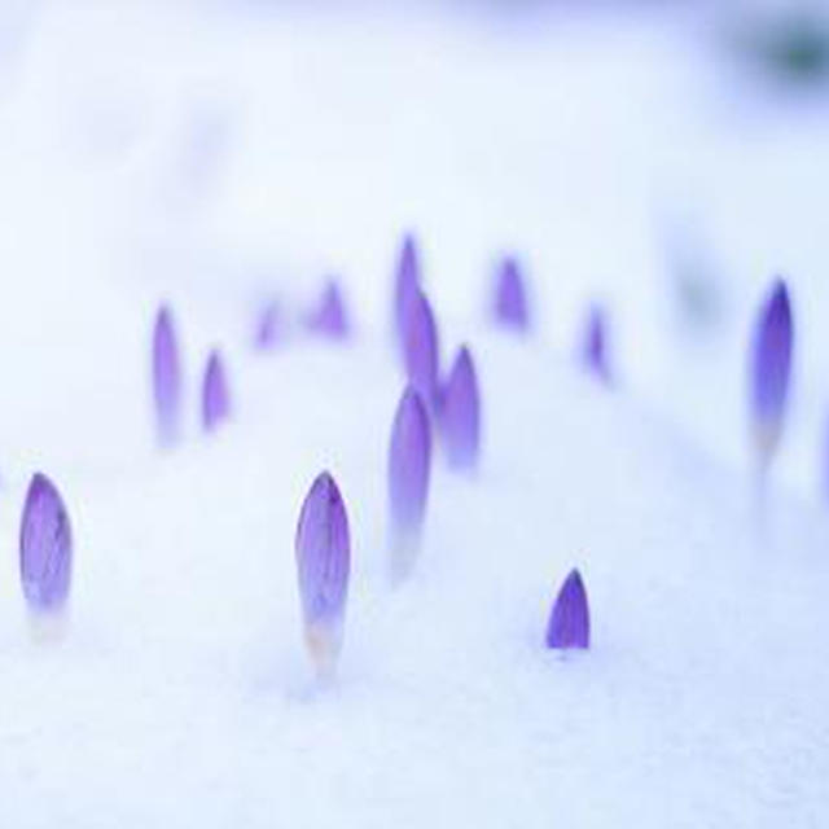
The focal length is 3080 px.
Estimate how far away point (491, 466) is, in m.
0.88
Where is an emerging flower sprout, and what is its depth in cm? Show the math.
Position in the image: (324, 570)
Opposite edges: (324, 472), (324, 676)
Apparent size = 676 - 472 = 204 px
Actual size: about 4.8 cm
Distance = focal length * actual size / apparent size = 3080 * 4.8 / 204 = 72.5 cm
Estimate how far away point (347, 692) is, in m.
0.74
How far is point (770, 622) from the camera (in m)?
0.81
